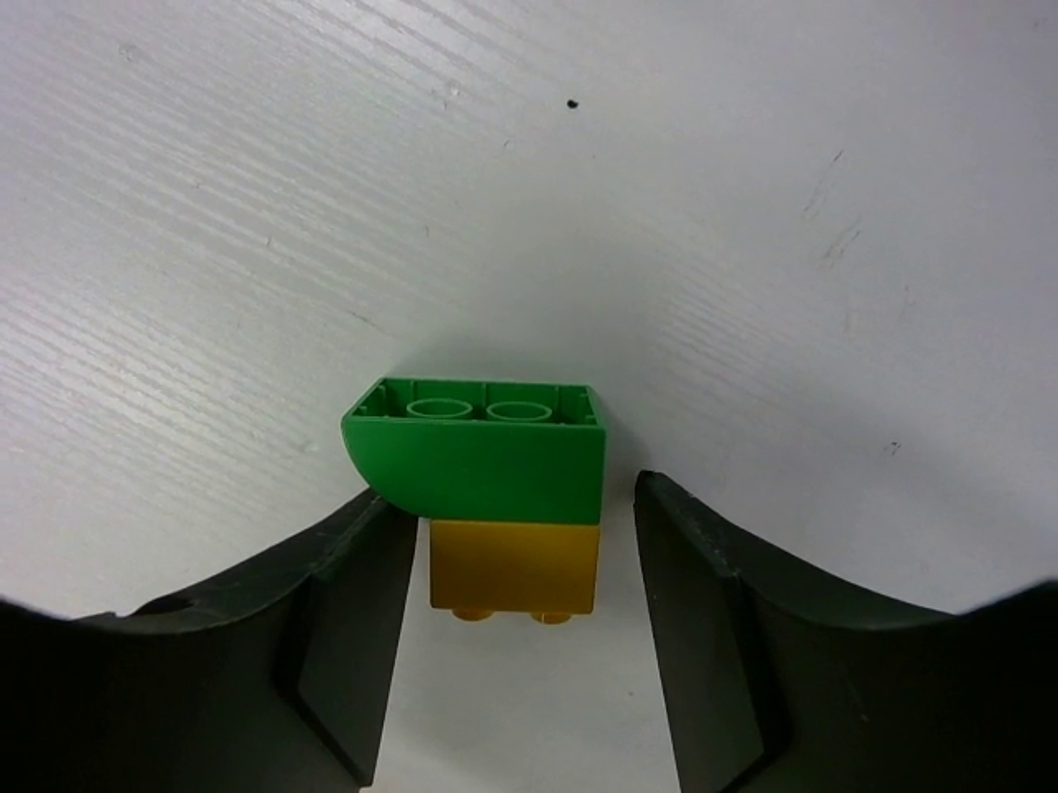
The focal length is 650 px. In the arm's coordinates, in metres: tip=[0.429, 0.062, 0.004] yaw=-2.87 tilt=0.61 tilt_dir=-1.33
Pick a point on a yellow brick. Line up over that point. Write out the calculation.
Yellow brick: at (534, 569)
Going straight down, the gripper lands at: (523, 484)
Gap right in the picture ≈ 0.002 m
Gap up in the picture ≈ -0.005 m
Picture right, in the arm's axes = (cos(yaw), sin(yaw)) = (cos(-2.87), sin(-2.87)) = (-0.963, -0.268)
Picture up, in the arm's axes = (-sin(yaw), cos(yaw)) = (0.268, -0.963)
Move = gap right · picture right + gap up · picture up = 0.002 · (-0.963, -0.268) + (-0.005) · (0.268, -0.963) = (-0.003, 0.004) m
Target = tip + move = (0.429, 0.062) + (-0.003, 0.004) = (0.426, 0.066) m
Distance to move = √((-0.003)² + 0.004²) = 0.005 m
Lined up before moving (within 0.02 m)? 0.005 < 0.02, so yes
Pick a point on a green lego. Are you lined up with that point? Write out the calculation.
Green lego: at (457, 450)
Going straight down, the gripper lands at: (523, 484)
Gap right in the picture ≈ -0.011 m
Gap up in the picture ≈ 0.019 m
Picture right, in the arm's axes = (cos(yaw), sin(yaw)) = (cos(-2.87), sin(-2.87)) = (-0.963, -0.268)
Picture up, in the arm's axes = (-sin(yaw), cos(yaw)) = (0.268, -0.963)
Move = gap right · picture right + gap up · picture up = -0.011 · (-0.963, -0.268) + 0.019 · (0.268, -0.963) = (0.016, -0.015) m
Target = tip + move = (0.429, 0.062) + (0.016, -0.015) = (0.445, 0.047) m
Distance to move = √(0.016² + (-0.015)²) = 0.022 m
Lined up (within 0.02 m)? 0.022 ≥ 0.02, so no
